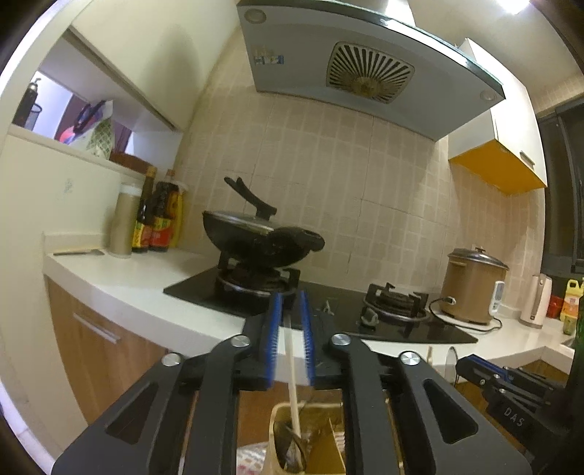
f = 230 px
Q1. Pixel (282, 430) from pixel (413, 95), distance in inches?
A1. about 39.4 in

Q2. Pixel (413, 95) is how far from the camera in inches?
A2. about 25.2 in

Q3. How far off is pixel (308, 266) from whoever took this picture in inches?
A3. about 34.5 in

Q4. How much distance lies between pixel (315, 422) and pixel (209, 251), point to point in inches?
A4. about 32.2 in

